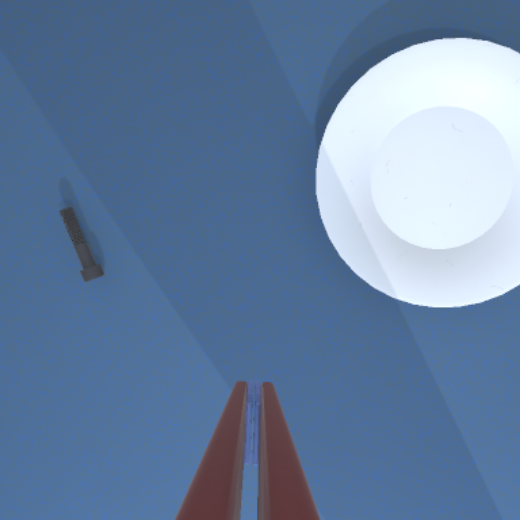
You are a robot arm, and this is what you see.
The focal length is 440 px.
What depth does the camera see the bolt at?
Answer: 257 millimetres
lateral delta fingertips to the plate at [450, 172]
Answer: Right: 108 millimetres
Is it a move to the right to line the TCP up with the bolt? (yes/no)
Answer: No
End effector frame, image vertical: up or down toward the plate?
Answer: Up
